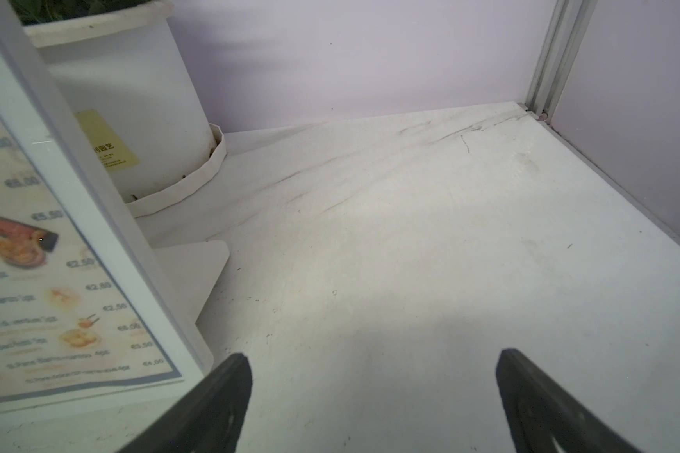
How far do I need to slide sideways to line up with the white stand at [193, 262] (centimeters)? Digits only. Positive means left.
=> 14.3
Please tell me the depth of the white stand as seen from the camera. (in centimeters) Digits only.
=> 21.1
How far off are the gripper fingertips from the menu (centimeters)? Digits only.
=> 14.4
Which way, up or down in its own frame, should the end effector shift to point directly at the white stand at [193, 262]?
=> down
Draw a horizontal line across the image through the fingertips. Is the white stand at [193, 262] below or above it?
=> above
